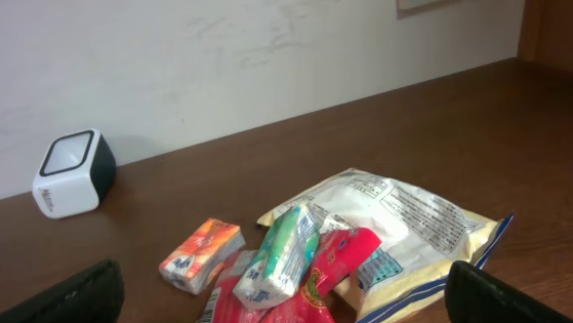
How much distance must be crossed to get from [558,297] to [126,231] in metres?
0.453

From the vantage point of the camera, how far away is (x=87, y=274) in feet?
0.265

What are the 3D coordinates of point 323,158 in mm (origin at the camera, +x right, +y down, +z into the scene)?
(54, -5, 486)

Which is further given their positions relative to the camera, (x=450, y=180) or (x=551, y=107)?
(x=551, y=107)

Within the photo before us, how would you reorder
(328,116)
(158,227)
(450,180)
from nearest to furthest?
(450,180) → (158,227) → (328,116)

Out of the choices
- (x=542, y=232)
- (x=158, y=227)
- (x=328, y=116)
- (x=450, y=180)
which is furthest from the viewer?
(x=328, y=116)

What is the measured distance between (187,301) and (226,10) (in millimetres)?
430

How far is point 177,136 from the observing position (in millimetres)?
617

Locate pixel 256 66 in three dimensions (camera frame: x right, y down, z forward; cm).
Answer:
(-5.2, -16.7, 57.8)

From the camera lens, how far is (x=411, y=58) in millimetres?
622

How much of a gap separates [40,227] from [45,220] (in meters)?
0.014

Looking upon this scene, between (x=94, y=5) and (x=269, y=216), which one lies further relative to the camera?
(x=94, y=5)

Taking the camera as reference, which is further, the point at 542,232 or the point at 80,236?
the point at 80,236

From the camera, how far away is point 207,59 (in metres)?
0.559

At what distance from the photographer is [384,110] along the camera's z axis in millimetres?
580

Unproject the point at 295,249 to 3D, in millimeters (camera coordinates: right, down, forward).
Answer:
(6, 61, 232)

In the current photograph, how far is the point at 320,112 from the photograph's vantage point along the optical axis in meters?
0.632

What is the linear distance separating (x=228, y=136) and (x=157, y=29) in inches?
8.56

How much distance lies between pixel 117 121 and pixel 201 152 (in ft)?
0.518

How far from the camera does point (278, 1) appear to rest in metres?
0.533

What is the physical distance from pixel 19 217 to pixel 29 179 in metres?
0.101

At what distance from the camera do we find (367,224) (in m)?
0.281

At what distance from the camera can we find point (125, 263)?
38.3 centimetres
